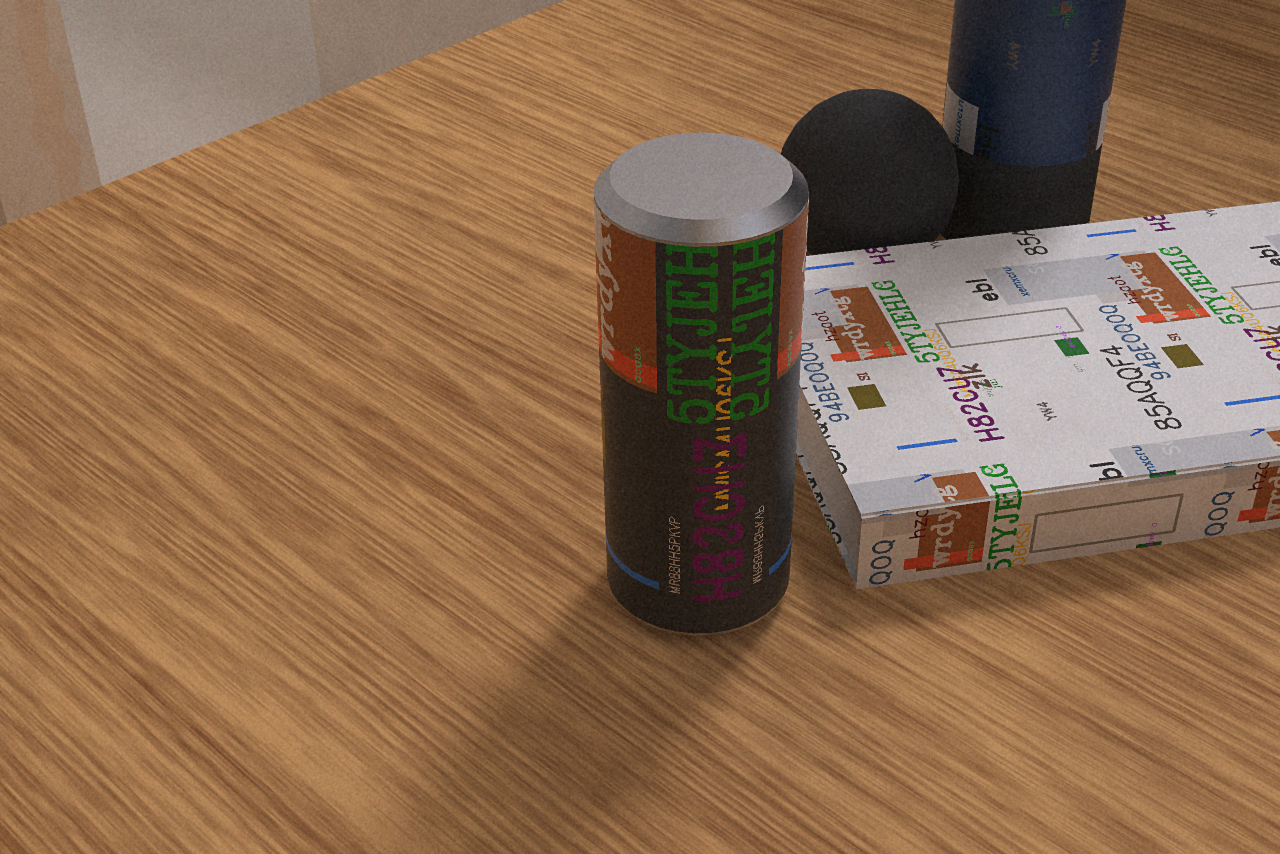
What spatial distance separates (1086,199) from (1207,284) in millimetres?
78

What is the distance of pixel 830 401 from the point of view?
0.514 metres

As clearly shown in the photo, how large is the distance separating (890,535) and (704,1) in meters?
0.439

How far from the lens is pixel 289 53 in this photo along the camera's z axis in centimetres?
303.4

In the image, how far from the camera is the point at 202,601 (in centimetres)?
48.6

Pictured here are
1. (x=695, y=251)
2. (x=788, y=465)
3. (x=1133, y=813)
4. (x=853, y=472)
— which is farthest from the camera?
(x=853, y=472)

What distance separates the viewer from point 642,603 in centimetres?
46.6

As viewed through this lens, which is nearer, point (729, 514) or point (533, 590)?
point (729, 514)

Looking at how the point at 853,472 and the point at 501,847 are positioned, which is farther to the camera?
the point at 853,472

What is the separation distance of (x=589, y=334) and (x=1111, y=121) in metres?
0.276

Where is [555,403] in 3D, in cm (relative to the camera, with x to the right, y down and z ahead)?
(-2.8, -0.8, 56.3)

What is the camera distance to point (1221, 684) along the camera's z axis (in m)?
0.453

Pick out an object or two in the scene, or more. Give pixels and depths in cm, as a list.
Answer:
- ball (873, 171): 58.2 cm

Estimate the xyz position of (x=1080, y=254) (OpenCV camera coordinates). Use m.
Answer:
(0.153, -0.060, 0.582)

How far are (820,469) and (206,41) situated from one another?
2800mm

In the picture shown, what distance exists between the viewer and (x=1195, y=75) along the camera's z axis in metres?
0.761

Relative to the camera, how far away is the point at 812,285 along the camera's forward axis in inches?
22.38

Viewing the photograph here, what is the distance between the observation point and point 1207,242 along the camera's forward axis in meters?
0.587
